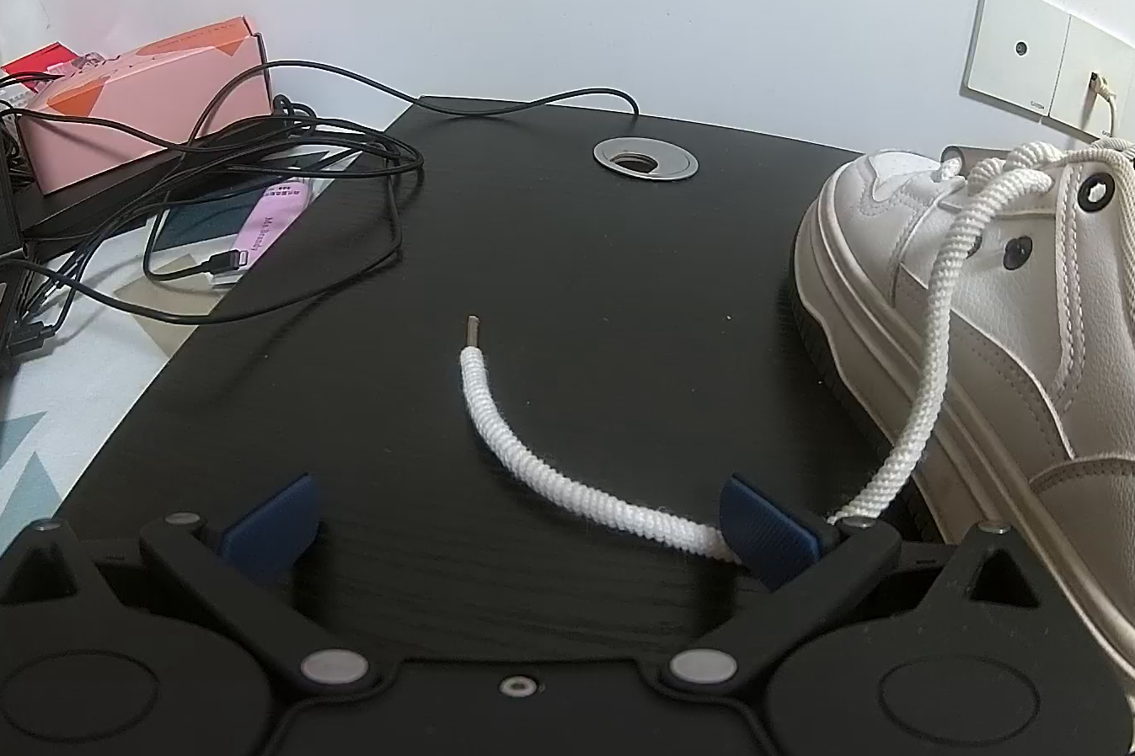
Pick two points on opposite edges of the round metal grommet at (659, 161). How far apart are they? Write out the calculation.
Actual size ≈ 5.9 cm
Edge pixels: (594, 149), (697, 168)
Apparent size = √((697 − 594)² + (168 − 149)²) = 105 px
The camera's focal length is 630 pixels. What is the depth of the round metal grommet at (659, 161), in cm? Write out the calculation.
Distance from the camera = focal length × actual size ÷ apparent size = 630 × 5.9 ÷ 105 = 35.4 cm
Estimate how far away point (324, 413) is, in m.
0.182
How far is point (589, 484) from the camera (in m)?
0.165
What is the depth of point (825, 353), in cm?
19.6
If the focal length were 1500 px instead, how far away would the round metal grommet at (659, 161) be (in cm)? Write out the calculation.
Distance from the camera = focal length × actual size ÷ apparent size = 1500 × 5.9 ÷ 105 = 84.3 cm
